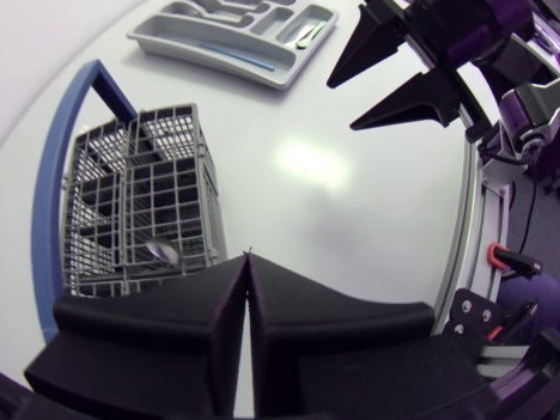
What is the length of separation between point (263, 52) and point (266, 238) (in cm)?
32.4

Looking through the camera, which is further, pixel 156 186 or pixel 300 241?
pixel 300 241

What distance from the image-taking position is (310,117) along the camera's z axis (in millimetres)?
386

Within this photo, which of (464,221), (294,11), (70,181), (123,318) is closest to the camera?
(123,318)

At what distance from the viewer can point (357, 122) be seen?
20.4 cm

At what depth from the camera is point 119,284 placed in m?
0.191

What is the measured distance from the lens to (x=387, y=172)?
0.357 meters

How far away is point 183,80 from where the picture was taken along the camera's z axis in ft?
1.358

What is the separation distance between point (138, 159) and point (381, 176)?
30.3 centimetres

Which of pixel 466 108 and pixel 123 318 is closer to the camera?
pixel 123 318

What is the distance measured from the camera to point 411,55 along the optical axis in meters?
0.458

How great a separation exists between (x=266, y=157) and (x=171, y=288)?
0.311 meters

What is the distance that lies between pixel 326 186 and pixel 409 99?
191mm

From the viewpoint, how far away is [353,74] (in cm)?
21.9

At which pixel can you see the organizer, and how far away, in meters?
(168, 42), 0.379 meters

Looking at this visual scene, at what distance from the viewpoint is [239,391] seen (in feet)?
0.844

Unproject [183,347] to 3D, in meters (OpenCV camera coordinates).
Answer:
(-0.015, 0.022, 0.038)

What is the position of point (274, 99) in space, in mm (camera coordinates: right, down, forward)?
(-6, -170, 397)
